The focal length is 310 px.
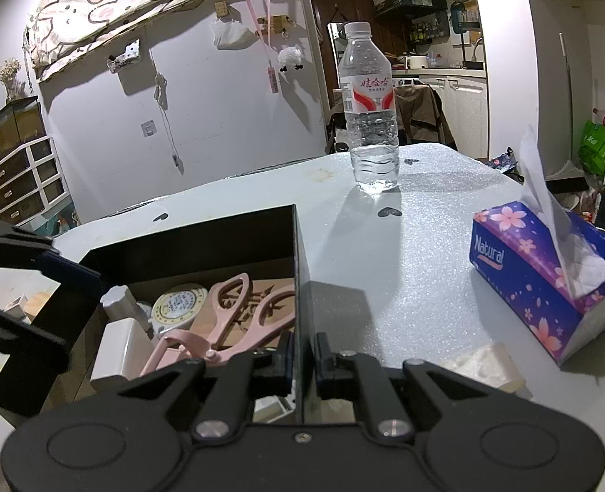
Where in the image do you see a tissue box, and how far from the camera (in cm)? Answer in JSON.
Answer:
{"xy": [544, 278], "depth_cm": 13.7}

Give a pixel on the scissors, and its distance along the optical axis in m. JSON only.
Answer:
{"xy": [221, 329], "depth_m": 0.184}

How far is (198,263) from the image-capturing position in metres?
0.244

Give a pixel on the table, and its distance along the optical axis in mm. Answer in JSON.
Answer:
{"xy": [403, 245], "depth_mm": 275}

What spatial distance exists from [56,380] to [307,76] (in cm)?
111.8

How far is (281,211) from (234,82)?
97.6 cm

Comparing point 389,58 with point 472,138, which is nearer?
point 472,138

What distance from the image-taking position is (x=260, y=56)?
37.27 inches

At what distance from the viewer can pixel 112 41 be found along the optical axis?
786mm

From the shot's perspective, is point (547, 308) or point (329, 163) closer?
point (547, 308)

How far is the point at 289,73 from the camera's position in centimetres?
98.0

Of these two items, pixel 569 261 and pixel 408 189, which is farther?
pixel 408 189

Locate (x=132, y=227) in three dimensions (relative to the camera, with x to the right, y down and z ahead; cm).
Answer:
(-28.2, -3.4, 45.8)

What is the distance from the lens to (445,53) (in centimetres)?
224.3

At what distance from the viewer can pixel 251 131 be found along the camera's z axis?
3.552 ft

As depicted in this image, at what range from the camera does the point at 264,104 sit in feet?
3.410

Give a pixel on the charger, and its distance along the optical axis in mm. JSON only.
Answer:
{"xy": [116, 349], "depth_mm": 151}

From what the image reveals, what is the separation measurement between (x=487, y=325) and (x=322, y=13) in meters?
3.405

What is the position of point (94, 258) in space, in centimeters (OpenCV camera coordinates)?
(-18.7, 0.9, 23.4)

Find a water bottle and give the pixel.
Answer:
(370, 112)

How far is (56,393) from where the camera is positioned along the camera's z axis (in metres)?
0.137

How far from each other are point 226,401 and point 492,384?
136mm
